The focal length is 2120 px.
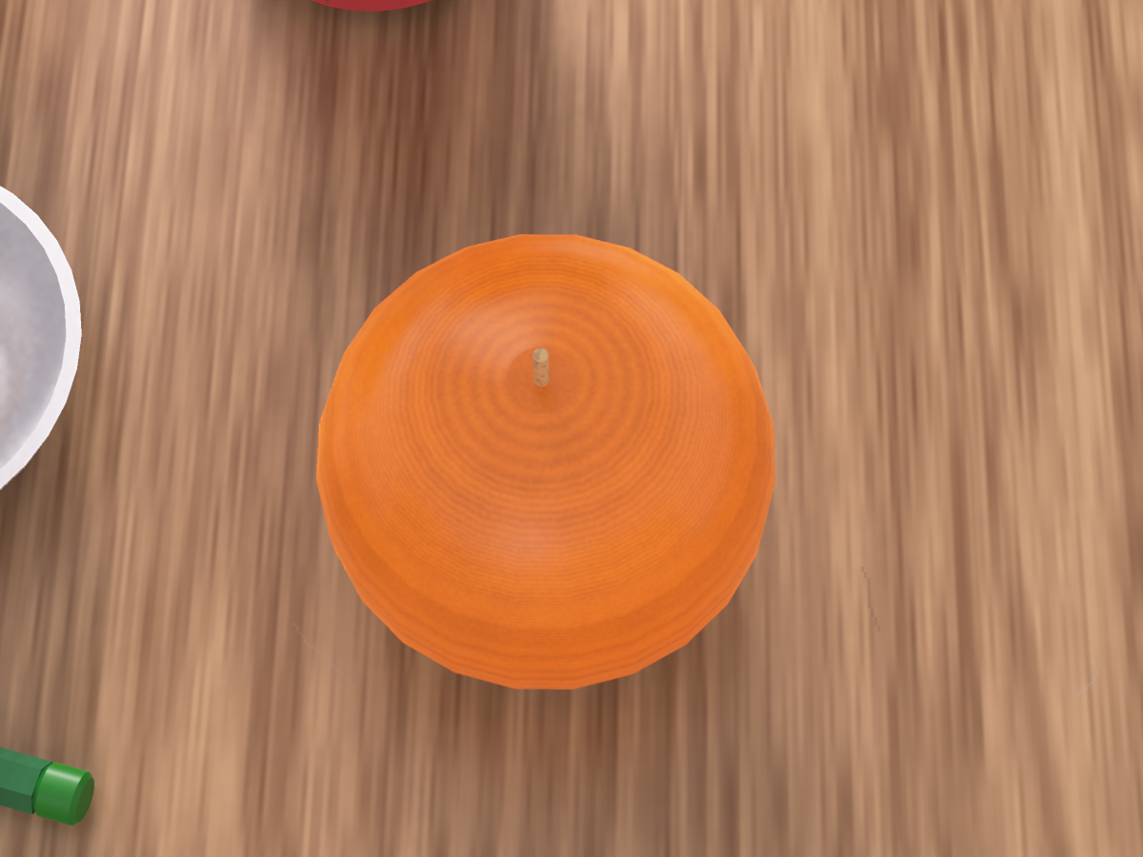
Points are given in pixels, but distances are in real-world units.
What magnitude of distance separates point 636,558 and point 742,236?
0.383ft

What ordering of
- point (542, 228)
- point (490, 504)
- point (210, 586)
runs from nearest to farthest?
point (490, 504)
point (210, 586)
point (542, 228)

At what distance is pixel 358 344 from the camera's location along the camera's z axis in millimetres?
378

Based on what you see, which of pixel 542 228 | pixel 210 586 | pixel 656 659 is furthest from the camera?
pixel 542 228

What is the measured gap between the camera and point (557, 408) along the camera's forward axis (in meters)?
0.35

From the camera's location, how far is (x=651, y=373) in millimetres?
360

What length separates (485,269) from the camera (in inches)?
14.63

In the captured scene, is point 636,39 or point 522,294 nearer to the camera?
point 522,294

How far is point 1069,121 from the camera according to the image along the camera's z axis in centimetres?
46.2

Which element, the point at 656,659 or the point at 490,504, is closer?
the point at 490,504

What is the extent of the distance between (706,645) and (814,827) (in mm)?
41

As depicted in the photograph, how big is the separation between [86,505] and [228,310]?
0.05m

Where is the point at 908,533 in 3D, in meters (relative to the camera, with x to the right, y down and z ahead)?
(0.068, 0.021, 0.427)

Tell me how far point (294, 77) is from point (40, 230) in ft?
0.23

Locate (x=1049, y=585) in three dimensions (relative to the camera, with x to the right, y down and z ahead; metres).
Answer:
(0.095, 0.031, 0.423)

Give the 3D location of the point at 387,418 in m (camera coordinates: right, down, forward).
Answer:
(-0.031, -0.002, 0.362)

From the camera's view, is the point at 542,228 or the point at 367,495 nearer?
the point at 367,495

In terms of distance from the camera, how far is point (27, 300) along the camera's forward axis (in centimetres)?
43.9

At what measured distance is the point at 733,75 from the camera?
467mm

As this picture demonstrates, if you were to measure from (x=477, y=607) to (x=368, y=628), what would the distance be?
2.60 inches

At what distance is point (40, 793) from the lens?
399 millimetres

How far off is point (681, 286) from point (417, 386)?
0.174 feet

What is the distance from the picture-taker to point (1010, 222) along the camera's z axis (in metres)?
0.45
